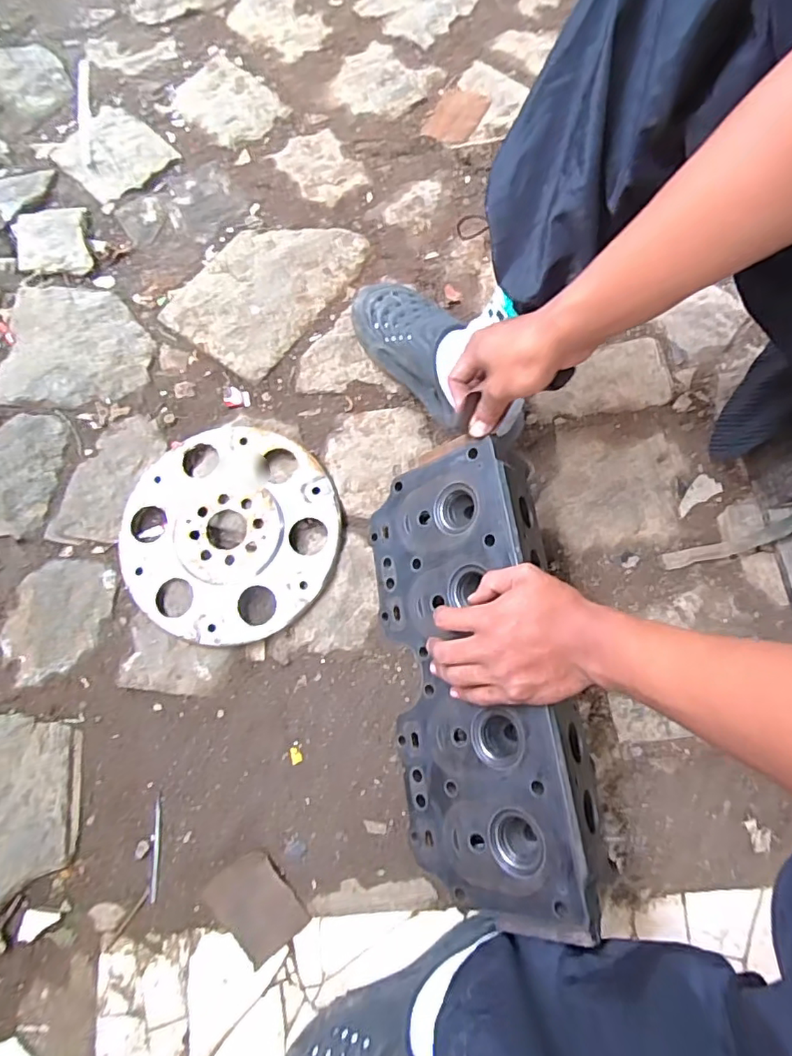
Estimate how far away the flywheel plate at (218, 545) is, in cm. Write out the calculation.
Edges: (118, 535), (343, 535)
True size ≈ 27.5 cm
Size in pixels = 343 - 118 = 225 px
Focal length ≈ 560 px
Distance from the camera = focal length · true size / size in pixels = 560 · 27.5 / 225 = 68.4 cm
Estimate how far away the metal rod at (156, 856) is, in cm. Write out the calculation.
Edges: (158, 796), (153, 904)
True size ≈ 11.9 cm
Size in pixels = √((158 - 153)² + (904 - 796)²) = 108 px
Distance from the camera = focal length · true size / size in pixels = 560 · 11.9 / 108 = 61.7 cm
